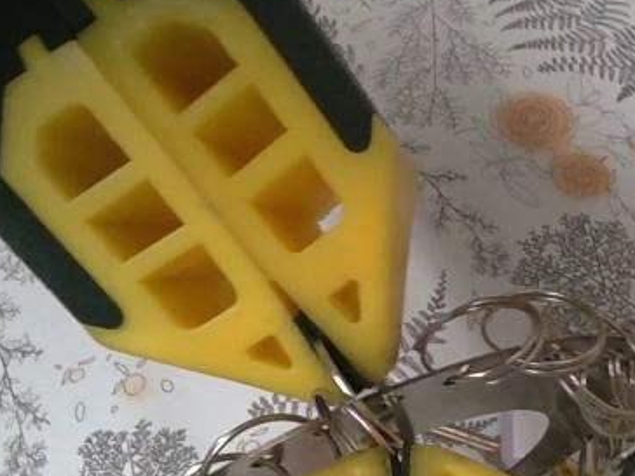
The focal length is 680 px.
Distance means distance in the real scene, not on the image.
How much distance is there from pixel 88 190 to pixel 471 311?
20.4cm

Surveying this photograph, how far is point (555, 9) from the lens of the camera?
0.382 meters

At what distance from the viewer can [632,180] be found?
0.996 ft

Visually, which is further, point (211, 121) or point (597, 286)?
point (597, 286)

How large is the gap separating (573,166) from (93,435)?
23.8 centimetres

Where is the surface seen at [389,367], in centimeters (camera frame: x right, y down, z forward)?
(1.1, 2.0, 10.3)

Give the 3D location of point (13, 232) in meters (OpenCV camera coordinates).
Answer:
(-0.040, -0.001, 0.095)

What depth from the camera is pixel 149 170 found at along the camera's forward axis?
0.092 metres

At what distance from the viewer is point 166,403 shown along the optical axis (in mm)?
277

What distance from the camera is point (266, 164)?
9.1 centimetres

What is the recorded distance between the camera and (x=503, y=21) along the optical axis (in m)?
0.382

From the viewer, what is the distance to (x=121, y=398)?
282 mm

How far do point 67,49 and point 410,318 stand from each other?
21.3cm

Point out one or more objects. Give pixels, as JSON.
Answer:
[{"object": "flat key", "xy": [475, 401]}, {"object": "coiled keyring", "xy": [578, 339]}]

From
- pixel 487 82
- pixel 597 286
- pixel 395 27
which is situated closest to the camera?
pixel 597 286

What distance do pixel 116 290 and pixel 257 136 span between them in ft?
0.093

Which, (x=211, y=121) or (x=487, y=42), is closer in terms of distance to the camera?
(x=211, y=121)

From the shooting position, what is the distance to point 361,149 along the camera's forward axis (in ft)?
0.295
